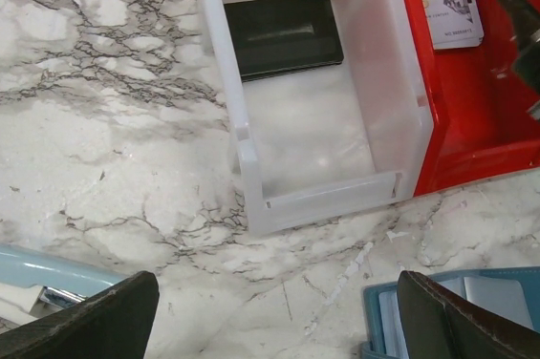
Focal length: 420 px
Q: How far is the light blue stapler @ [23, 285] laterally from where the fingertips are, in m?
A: 0.159 metres to the left
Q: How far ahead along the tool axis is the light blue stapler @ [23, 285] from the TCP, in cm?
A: 5.3 centimetres
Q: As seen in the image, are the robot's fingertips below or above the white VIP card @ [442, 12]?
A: below
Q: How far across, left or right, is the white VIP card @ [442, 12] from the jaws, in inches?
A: 4.9 inches to the right
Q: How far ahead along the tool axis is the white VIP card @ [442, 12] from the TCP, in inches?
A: 10.2 inches
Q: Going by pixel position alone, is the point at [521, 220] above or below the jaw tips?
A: above
